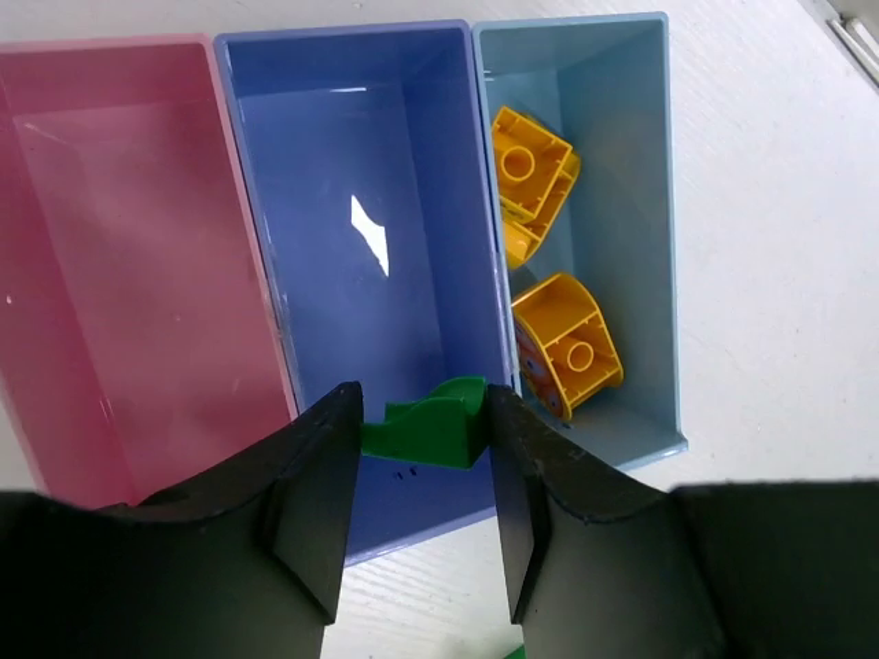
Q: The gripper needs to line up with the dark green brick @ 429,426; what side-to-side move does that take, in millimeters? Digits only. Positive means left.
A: -2
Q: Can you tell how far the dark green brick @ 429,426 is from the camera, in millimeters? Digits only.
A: 137
